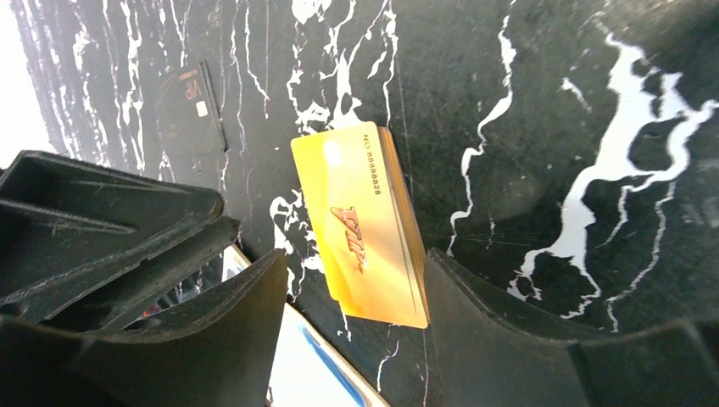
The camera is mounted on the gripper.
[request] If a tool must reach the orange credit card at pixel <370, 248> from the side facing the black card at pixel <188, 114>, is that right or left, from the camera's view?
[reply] left
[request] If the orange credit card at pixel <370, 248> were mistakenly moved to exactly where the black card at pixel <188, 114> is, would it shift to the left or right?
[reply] left
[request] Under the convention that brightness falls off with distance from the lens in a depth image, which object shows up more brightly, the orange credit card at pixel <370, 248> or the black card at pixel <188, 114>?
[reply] the orange credit card
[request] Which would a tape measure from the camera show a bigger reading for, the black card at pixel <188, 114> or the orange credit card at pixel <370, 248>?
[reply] the black card
